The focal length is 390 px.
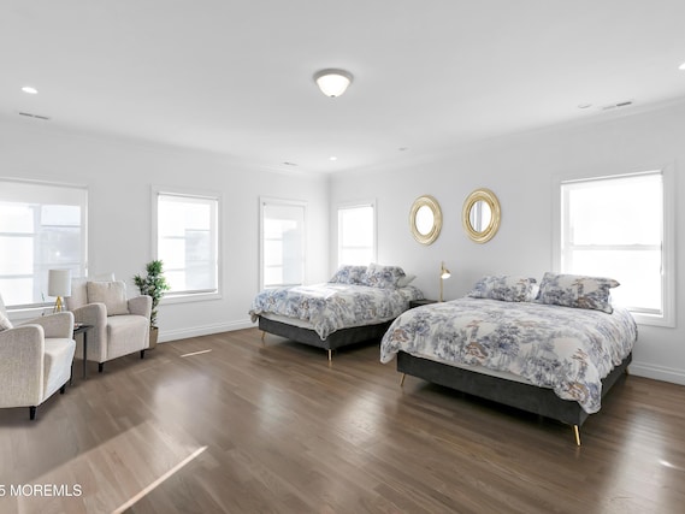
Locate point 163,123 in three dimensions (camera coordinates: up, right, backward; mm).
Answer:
(1476, -1980, -4280)

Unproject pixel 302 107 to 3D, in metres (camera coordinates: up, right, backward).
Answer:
(1.48, -0.39, -3.82)

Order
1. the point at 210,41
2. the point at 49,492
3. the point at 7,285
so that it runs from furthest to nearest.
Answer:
1. the point at 7,285
2. the point at 210,41
3. the point at 49,492

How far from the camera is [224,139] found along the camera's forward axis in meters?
4.90

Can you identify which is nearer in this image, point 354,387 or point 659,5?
point 659,5

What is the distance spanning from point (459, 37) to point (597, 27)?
84cm

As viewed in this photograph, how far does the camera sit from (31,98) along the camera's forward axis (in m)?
3.58

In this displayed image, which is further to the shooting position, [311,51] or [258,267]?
[258,267]

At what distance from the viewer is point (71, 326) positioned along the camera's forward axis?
3467mm

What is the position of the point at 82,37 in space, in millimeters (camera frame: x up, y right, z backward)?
(1437, -1704, -2547)

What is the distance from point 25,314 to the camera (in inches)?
168

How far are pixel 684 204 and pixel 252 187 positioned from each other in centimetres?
537

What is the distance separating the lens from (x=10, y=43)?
2.63 m

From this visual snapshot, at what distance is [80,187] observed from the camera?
15.2ft

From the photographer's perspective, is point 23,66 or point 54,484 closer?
point 54,484

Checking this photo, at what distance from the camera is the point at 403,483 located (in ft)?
6.96

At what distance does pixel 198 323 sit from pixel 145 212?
171 cm

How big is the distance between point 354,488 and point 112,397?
237 cm

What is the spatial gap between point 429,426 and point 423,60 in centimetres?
269

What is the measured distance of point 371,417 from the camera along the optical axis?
2957 mm

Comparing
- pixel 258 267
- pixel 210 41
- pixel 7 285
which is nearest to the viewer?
pixel 210 41

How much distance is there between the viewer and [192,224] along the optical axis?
5.62 metres

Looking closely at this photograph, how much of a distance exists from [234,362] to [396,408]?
6.77 ft
